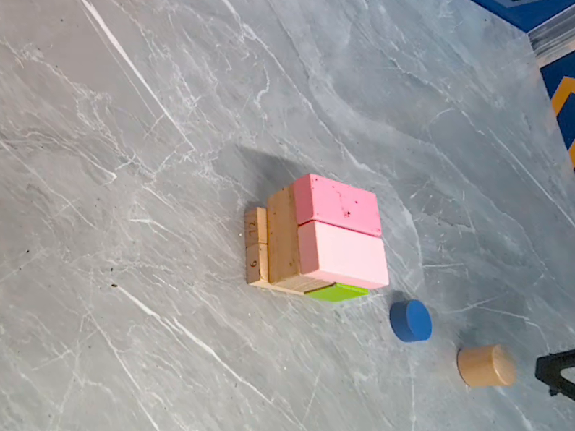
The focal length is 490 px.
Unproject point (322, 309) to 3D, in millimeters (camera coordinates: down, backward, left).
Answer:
(65, -381, -21)

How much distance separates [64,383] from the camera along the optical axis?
0.234 meters

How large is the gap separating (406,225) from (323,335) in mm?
155

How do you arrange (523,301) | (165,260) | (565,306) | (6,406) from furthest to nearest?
(565,306)
(523,301)
(165,260)
(6,406)

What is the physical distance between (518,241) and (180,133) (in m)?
0.425

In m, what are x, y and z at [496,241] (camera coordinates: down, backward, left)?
(0.025, -0.587, -0.202)

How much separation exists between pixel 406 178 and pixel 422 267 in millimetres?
82

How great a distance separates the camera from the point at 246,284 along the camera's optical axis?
1.108 ft

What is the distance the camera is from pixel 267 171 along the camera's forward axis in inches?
15.23

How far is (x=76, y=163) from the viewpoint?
274 millimetres

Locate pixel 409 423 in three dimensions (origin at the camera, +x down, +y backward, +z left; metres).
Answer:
(0.146, -0.409, -0.084)

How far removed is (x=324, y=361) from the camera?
1.204 ft

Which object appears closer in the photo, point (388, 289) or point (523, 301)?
point (388, 289)

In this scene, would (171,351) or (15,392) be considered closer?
(15,392)

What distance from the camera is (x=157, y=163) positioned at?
0.316 metres

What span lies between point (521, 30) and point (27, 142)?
860mm

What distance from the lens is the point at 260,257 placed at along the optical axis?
33.6 cm

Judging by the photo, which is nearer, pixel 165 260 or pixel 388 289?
pixel 165 260

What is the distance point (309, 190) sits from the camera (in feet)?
1.055

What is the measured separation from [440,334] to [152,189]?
0.286m

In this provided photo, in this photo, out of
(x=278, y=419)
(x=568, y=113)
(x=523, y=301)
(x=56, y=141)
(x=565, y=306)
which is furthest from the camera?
(x=568, y=113)

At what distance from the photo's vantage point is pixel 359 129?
48.8 centimetres

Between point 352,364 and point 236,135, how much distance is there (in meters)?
0.180
